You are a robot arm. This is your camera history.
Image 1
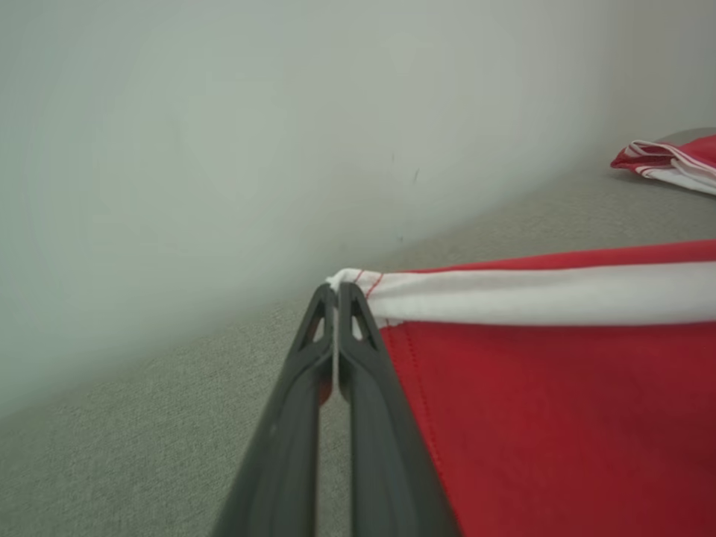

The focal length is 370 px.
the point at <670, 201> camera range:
369 mm
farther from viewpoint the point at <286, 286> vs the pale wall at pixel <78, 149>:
The point at <286, 286>
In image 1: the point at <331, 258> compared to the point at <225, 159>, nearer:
The point at <225, 159>
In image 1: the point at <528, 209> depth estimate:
413 mm
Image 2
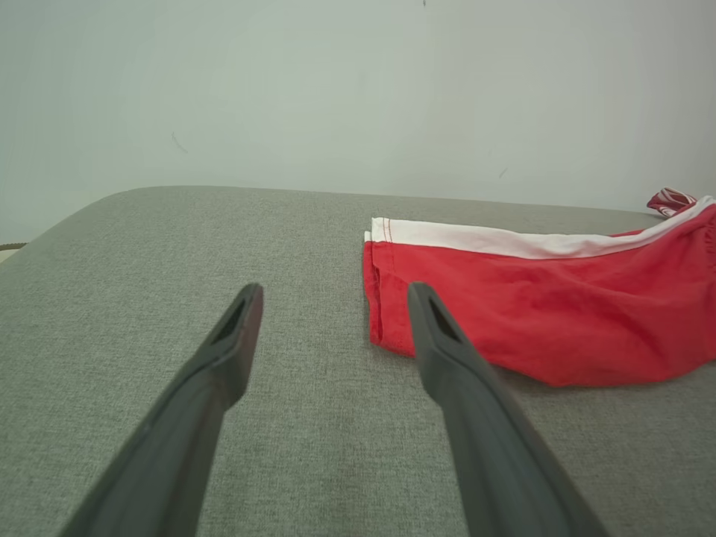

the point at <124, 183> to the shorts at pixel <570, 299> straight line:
685 mm
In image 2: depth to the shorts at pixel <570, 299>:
249 mm
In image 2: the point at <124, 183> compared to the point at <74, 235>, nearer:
The point at <74, 235>
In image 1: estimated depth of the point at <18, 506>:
167 mm
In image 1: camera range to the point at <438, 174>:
502 mm
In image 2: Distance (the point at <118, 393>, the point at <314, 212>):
263 mm
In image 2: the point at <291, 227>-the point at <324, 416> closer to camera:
The point at <324, 416>
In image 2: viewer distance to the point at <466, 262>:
301 mm
